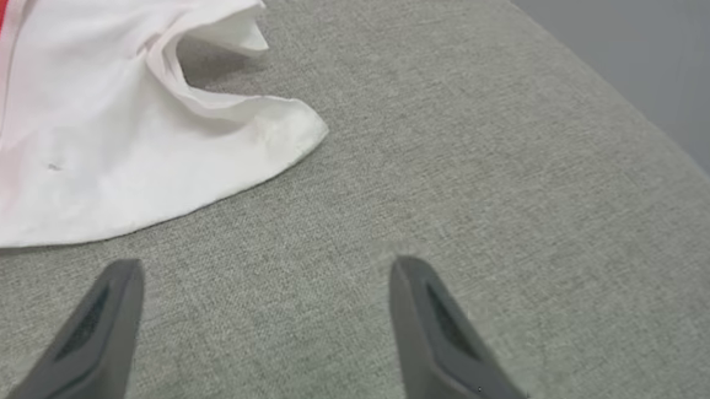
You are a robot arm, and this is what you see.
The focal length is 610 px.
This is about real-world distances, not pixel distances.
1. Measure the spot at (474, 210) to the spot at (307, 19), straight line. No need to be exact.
113 mm
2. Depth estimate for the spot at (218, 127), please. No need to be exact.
202 mm
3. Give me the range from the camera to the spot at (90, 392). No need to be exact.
80 mm
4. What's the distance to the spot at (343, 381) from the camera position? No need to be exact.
172 mm
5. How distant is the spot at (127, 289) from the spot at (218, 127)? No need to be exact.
114 mm
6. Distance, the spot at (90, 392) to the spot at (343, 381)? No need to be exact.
100 mm
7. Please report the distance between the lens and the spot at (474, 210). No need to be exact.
212 mm
